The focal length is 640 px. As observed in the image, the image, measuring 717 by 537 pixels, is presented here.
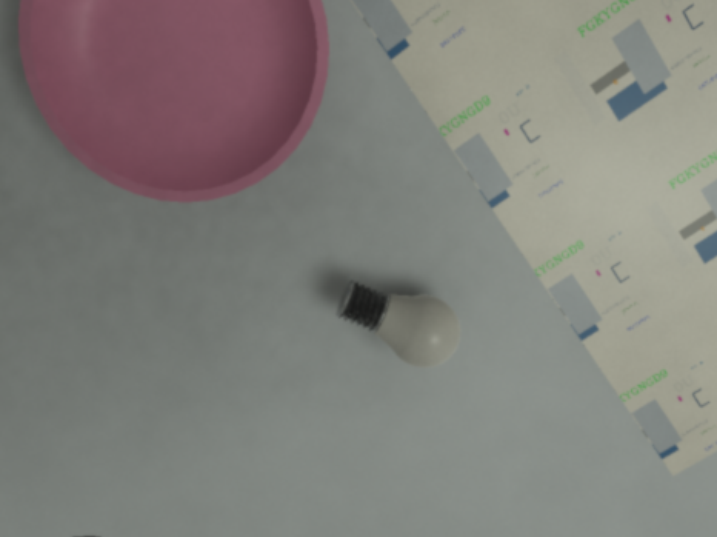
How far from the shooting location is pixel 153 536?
0.22 m

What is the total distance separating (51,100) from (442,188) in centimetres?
10.8

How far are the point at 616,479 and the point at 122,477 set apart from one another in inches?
6.41

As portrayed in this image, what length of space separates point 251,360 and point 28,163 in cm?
8.7

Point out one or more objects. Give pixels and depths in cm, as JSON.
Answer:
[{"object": "bowl", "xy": [176, 71], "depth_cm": 17.1}, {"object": "bulb", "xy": [405, 323], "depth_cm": 17.7}]

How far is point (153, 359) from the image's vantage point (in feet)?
0.65

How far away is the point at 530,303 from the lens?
0.639ft

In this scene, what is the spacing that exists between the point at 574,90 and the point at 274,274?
100 millimetres

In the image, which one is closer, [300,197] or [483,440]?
[300,197]

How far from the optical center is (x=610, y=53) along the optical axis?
17.4 cm

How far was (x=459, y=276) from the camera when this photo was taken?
19.2 centimetres

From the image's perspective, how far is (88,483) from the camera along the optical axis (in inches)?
8.30

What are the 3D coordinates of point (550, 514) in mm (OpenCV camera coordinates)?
(64, 82, 216)

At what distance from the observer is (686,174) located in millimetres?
184

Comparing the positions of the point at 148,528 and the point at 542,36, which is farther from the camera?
the point at 148,528

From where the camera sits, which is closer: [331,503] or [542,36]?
[542,36]

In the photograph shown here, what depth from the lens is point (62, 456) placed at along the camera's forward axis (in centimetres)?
20.8

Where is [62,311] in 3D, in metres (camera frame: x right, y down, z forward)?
(-0.091, 0.013, 0.194)
